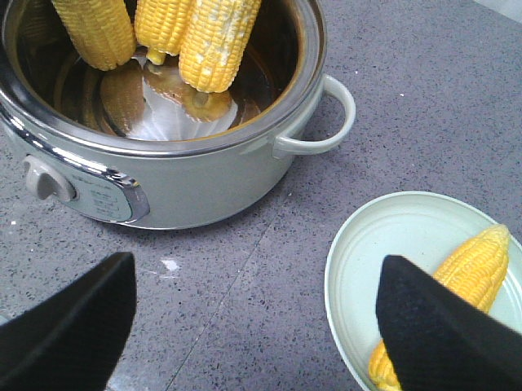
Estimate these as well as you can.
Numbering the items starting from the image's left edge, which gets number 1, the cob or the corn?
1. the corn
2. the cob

2

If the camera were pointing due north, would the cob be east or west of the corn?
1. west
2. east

1

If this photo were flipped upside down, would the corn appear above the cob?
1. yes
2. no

1

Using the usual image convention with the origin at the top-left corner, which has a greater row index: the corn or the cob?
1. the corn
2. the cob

1

